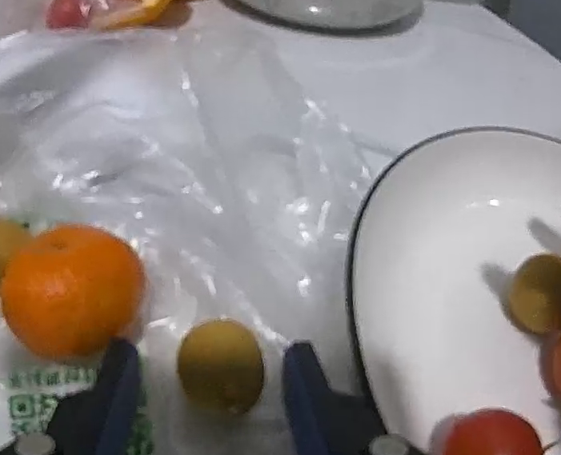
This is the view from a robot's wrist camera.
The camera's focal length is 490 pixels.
Seen from the camera, which is farther off, the spot at pixel <404, 87> or the spot at pixel <2, 109>? the spot at pixel <404, 87>
Seen from the camera, which is farther off, the spot at pixel <210, 21> or the spot at pixel <37, 96>? the spot at pixel <210, 21>
Seen from the camera, which is farther off, the spot at pixel <445, 1> or the spot at pixel <129, 363>? the spot at pixel <445, 1>
Estimate how far the spot at pixel <210, 21> lies from the spot at pixel <2, 109> in the physical scene. (Unit: centimeters) No need to be exact. 18 centimeters
Estimate the camera's range to the spot at pixel <71, 6>. (Unit: centimeters) No need to be exact. 22 centimeters
